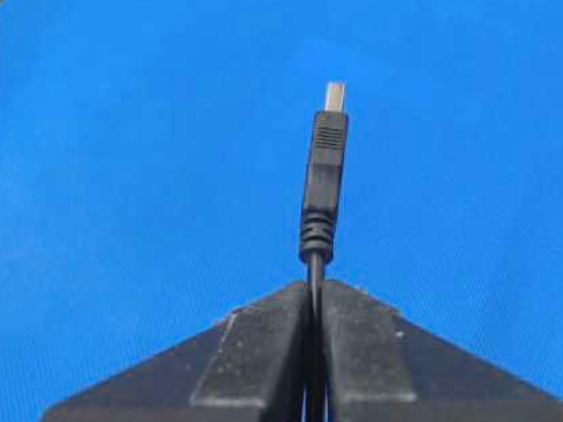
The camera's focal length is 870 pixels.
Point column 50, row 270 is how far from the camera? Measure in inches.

10.9 in.

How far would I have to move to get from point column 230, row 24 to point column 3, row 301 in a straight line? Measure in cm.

14.2 cm.

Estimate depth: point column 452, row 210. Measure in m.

0.298 m.

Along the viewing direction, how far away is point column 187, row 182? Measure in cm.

29.9 cm.

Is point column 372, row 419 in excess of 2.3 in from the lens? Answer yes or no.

Yes.

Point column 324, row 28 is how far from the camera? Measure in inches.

13.7 in.

